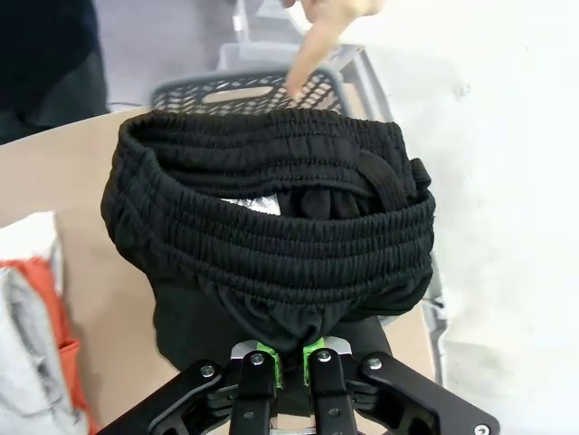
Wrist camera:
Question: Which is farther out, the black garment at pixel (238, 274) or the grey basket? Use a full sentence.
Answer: Ranking the black garment at pixel (238, 274) and the grey basket by depth, the farther comes out as the grey basket.

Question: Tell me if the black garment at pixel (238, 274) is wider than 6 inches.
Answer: No

